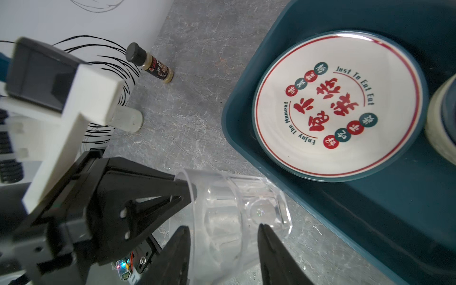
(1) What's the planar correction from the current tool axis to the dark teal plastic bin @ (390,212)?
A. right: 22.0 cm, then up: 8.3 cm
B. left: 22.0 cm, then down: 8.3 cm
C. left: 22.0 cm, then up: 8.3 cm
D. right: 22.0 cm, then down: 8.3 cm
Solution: D. right: 22.0 cm, then down: 8.3 cm
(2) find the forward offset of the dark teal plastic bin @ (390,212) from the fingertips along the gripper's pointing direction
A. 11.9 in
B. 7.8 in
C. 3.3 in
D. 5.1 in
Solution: C. 3.3 in
